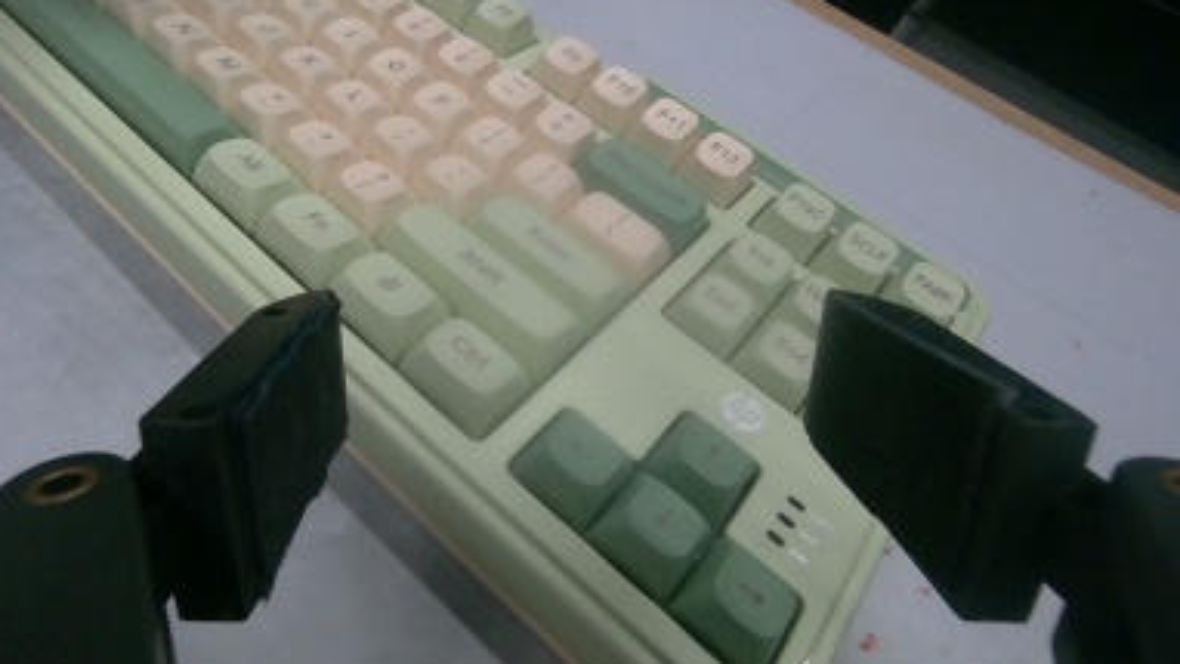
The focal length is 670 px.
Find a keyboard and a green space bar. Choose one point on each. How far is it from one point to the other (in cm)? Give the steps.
Keyboard: at (322, 112), depth ≈ 17.7 cm
Green space bar: at (162, 106), depth ≈ 16.1 cm
Offset across the image ≈ 3.4 cm
Depth offset = 17.7 − 16.1 = 1.6 cm
Straight-line distance = √(offset across the image² + depth offset²) = √(3.4² + 1.6²) = 3.8 cm
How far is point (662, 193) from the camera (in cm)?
17.7
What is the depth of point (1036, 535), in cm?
6.8
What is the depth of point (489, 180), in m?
0.17
